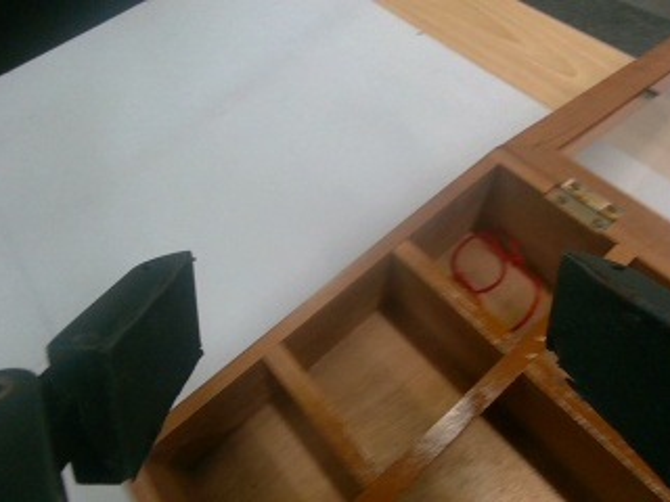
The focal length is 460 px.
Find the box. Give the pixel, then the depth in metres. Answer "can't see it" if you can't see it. 329,314, 0.180 m
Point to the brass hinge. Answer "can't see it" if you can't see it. 585,199
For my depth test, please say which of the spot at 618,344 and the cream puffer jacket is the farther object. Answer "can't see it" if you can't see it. can't see it
